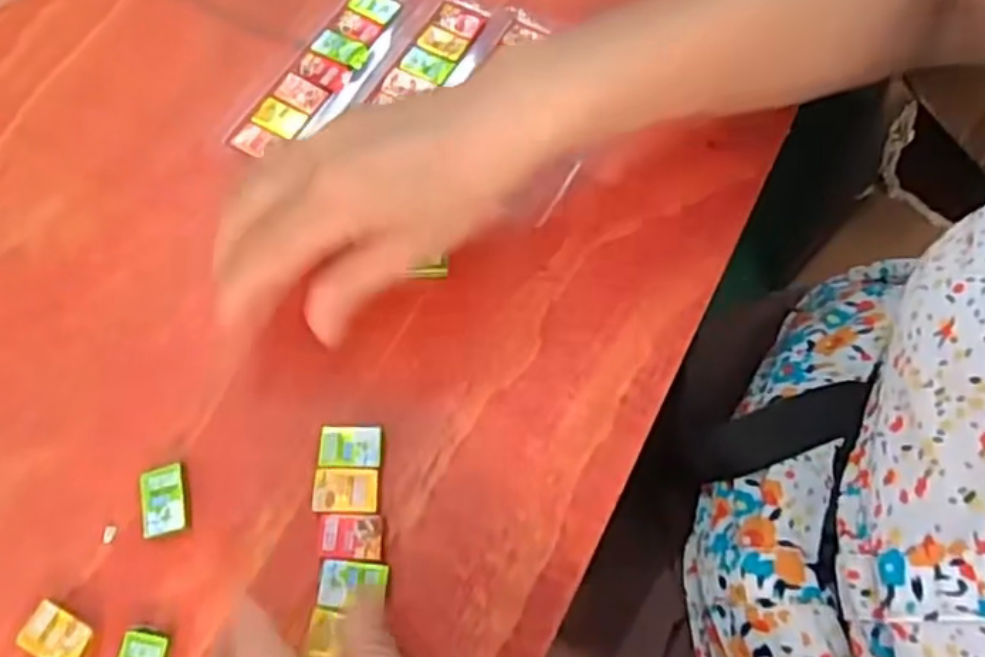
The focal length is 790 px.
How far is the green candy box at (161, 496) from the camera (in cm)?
31.8
